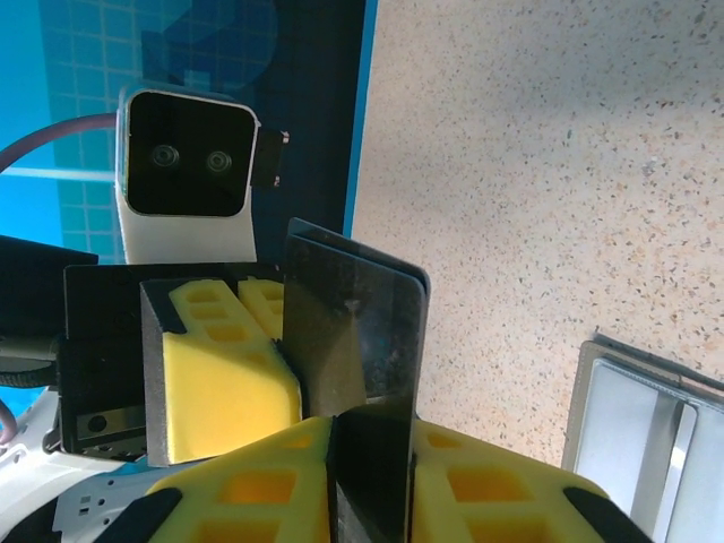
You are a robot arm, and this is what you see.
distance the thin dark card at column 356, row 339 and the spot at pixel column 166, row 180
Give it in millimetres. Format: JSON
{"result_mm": 114}

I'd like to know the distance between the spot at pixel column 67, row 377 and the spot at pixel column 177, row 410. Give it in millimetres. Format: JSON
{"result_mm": 65}

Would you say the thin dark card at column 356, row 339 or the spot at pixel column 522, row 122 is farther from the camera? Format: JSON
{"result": "spot at pixel column 522, row 122"}

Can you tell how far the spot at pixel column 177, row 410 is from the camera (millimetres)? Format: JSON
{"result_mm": 111}

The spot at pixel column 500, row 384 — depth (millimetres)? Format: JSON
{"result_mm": 350}

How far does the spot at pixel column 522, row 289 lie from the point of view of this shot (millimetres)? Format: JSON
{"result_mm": 327}

